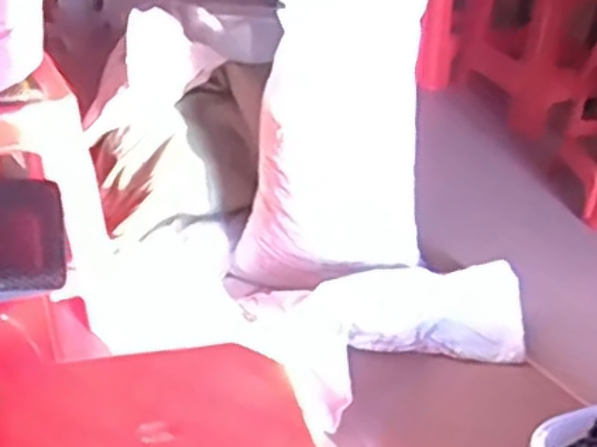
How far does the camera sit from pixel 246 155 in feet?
6.637

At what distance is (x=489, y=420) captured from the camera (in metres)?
1.638

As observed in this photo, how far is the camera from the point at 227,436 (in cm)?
91.0

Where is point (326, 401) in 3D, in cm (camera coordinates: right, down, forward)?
(4.9, 31.3, 157.6)

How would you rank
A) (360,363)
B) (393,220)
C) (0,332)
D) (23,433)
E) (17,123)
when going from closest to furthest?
(23,433)
(0,332)
(17,123)
(360,363)
(393,220)

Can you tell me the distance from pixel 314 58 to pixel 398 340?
55.4 centimetres

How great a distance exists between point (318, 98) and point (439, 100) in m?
1.187

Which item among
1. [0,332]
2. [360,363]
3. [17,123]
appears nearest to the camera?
[0,332]

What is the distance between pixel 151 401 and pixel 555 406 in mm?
990

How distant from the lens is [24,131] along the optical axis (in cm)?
150.5

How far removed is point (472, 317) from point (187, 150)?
2.336 ft

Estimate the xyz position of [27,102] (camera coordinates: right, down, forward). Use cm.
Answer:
(-46.4, -20.8, 149.6)

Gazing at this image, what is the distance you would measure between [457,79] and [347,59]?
4.138 feet

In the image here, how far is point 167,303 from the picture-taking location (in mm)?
1754

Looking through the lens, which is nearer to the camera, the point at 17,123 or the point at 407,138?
the point at 17,123

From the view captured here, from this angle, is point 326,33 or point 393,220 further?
point 393,220

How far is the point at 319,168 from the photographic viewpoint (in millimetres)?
1693

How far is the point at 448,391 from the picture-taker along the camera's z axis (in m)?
1.680

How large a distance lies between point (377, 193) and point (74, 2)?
1462mm

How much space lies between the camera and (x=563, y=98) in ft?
8.150

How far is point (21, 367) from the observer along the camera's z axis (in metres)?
1.086

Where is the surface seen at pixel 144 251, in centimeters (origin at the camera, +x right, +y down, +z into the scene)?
(-31.7, 5.8, 181.8)

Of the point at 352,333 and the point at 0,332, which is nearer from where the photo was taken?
the point at 0,332
